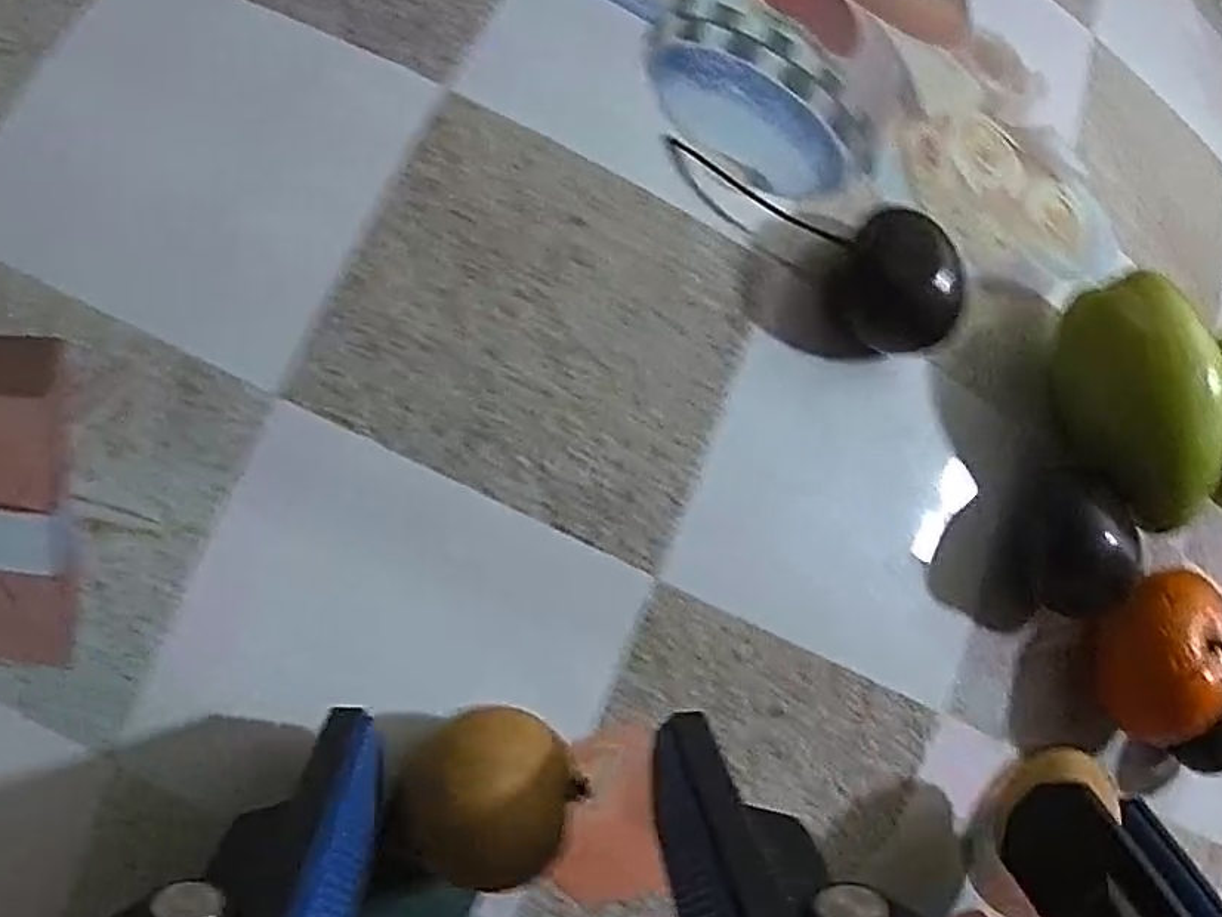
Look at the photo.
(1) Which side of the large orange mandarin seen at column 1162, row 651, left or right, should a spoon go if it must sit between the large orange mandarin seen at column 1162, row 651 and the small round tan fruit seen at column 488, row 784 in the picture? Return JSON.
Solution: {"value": "left"}
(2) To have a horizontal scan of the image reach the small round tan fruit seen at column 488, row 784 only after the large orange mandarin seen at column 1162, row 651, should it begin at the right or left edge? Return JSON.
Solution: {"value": "right"}
